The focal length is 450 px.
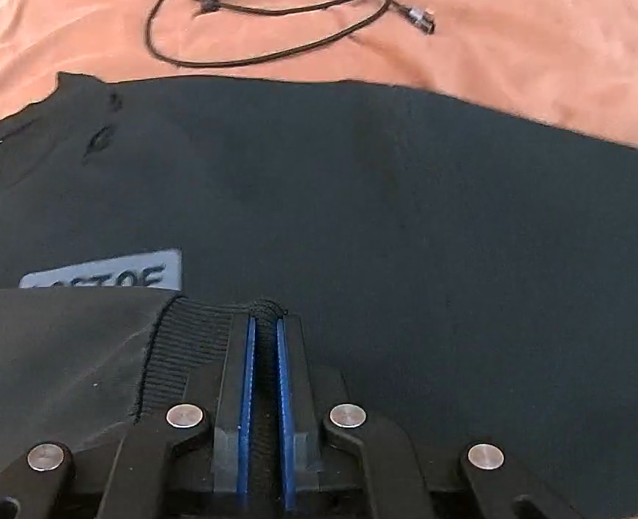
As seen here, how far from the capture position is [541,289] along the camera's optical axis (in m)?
0.187

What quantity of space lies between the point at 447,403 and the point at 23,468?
0.479ft

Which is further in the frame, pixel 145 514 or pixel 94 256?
pixel 94 256

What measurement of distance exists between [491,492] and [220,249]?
0.167 metres

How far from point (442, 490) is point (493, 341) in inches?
4.64

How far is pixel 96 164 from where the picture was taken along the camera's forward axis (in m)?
0.247

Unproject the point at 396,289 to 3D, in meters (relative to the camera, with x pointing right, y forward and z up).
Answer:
(0.033, 0.193, -0.013)

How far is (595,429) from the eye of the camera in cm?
15.4

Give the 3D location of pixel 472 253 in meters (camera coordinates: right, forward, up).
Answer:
(0.069, 0.198, 0.002)

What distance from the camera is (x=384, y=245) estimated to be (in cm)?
20.4

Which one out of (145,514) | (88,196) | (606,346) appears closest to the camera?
(145,514)

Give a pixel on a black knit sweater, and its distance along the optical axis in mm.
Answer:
(344, 232), 209 mm

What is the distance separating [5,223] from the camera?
0.231 meters

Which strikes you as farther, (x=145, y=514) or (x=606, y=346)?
(x=606, y=346)

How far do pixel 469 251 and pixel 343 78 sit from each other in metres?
0.145

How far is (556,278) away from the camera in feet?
0.618

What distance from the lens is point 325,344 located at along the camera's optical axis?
0.183 m

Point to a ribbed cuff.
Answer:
(190,350)

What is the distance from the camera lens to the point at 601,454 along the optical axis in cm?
14.8
